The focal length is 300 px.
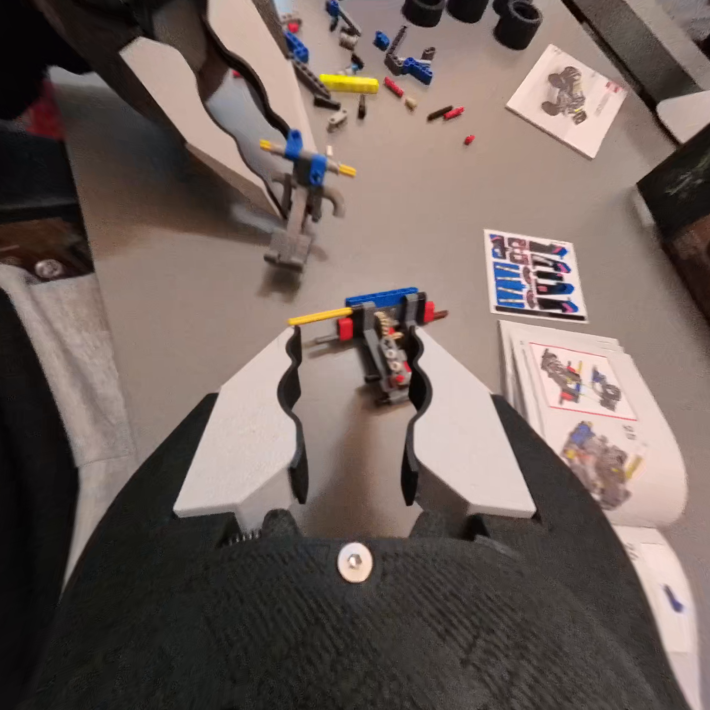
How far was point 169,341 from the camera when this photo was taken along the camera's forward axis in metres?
0.187

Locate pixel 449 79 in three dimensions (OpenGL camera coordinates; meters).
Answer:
(0.097, 0.284, -0.306)

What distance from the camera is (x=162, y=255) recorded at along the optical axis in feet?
0.664

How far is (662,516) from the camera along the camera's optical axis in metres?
0.187

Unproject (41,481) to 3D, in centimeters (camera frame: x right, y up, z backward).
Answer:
(-17.6, -7.1, -16.7)

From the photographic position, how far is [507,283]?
0.795ft

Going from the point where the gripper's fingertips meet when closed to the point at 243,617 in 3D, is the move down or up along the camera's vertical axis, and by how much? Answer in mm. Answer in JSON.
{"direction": "down", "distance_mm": 53}

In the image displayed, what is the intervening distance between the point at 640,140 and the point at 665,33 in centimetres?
24.6

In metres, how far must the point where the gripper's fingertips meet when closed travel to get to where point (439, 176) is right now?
0.197

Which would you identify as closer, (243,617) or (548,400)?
(243,617)

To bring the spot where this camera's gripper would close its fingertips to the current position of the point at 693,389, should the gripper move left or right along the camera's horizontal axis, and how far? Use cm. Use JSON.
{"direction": "right", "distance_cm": 27.3}

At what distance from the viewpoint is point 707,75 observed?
1.283ft

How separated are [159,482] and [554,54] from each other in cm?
53.2

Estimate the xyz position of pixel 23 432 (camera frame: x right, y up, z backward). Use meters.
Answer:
(-0.188, -0.044, -0.169)

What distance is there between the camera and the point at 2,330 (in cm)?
19.5

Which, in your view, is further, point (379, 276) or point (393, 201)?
point (393, 201)

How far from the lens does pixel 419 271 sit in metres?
0.232

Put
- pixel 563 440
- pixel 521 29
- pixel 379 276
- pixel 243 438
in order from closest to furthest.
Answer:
1. pixel 243 438
2. pixel 563 440
3. pixel 379 276
4. pixel 521 29

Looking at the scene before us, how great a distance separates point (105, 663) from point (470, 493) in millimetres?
64

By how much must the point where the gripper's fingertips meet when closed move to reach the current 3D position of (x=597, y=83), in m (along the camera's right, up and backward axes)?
(0.273, 0.291, -0.182)

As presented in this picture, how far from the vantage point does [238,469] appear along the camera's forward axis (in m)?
0.069

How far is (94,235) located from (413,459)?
0.819ft

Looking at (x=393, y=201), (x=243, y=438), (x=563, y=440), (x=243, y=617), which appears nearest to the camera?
(x=243, y=617)

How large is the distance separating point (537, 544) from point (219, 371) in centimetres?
17.8

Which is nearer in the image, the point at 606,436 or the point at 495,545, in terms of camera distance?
the point at 495,545

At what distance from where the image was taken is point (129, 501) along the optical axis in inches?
2.45

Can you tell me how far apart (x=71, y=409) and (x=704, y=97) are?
2.405 ft
